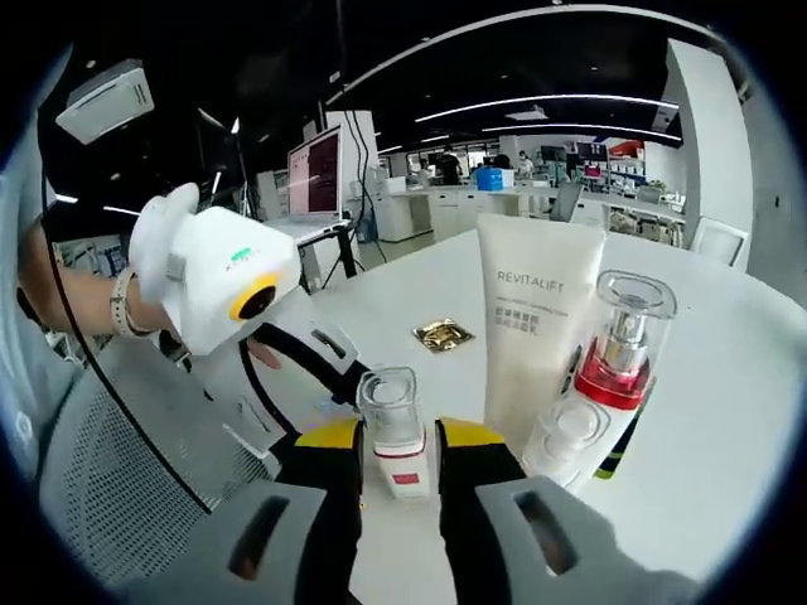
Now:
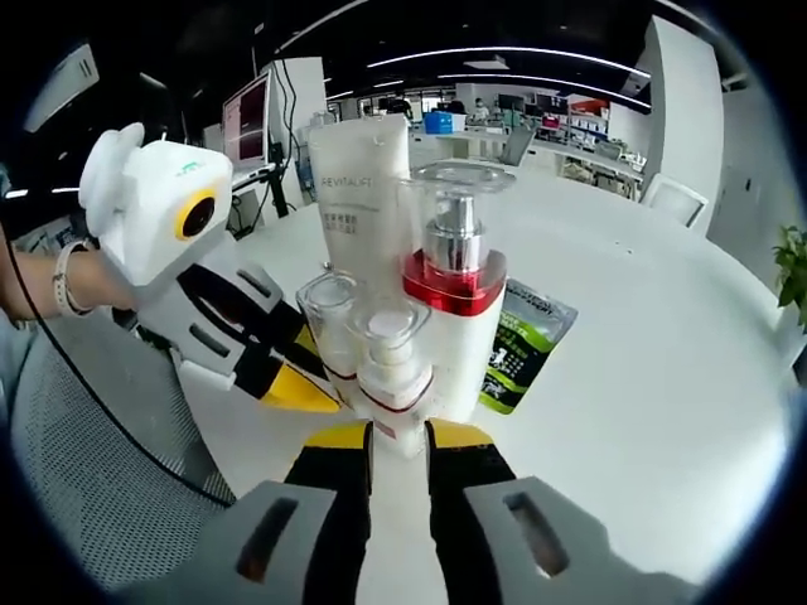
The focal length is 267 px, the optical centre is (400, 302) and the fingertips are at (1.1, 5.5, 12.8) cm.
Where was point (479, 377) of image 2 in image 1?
[605, 456]
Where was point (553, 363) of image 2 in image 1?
[641, 430]
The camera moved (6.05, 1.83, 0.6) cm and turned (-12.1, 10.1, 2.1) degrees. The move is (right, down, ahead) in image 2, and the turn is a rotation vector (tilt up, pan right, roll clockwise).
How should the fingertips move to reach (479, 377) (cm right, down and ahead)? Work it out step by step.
In image 1: (605, 456)
Lens distortion: too large to triangulate
Depth by eye: about 13.5 cm
Right of the camera: about 4.3 cm
Down from the camera: about 4.0 cm
From the fingertips = (right, down, depth) - fingertips = (4.3, 4.0, 13.5) - (1.1, 5.5, 12.8) = (3.2, -1.5, 0.7) cm
Between the fingers? maybe
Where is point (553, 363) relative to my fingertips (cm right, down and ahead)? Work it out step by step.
In image 1: (641, 430)
Lens distortion: too large to triangulate
Depth by eye: about 20.6 cm
Right of the camera: about 13.7 cm
Down from the camera: about 5.5 cm
From the fingertips = (right, down, depth) - fingertips = (13.7, 5.5, 20.6) - (1.1, 5.5, 12.8) = (12.6, 0.0, 7.8) cm
Between the fingers? no
